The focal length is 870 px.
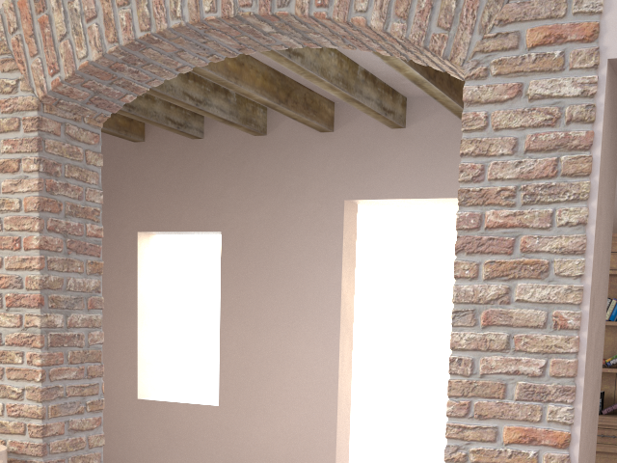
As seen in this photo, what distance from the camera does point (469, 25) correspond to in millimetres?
2994

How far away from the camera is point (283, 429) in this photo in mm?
6412

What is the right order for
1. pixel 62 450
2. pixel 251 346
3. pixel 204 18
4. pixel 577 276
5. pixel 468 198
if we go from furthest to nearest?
pixel 251 346 → pixel 62 450 → pixel 204 18 → pixel 468 198 → pixel 577 276

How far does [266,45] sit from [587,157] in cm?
148

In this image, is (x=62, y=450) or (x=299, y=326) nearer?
(x=62, y=450)

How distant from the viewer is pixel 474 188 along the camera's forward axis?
2.93 meters

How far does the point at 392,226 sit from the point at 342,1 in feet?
20.4

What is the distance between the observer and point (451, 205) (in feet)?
21.0

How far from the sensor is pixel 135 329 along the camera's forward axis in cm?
709

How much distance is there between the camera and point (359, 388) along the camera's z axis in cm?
932

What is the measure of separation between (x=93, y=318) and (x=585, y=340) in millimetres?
2236

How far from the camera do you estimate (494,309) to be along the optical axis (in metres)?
2.85

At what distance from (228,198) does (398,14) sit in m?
3.82

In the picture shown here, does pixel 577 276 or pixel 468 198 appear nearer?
pixel 577 276

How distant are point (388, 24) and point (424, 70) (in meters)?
1.86

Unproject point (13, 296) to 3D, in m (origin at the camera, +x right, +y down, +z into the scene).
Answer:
(-1.24, 0.28, 3.78)

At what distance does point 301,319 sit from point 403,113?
1586 mm

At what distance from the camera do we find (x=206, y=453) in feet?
22.0

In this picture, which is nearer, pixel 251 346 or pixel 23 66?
pixel 23 66

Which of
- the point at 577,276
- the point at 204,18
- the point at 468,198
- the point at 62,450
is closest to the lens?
the point at 577,276

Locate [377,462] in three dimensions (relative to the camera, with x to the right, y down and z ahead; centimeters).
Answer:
(73, 244, 913)

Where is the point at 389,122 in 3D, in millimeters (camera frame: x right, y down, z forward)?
(544, -690, 6078)

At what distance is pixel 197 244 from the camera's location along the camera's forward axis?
1040 cm
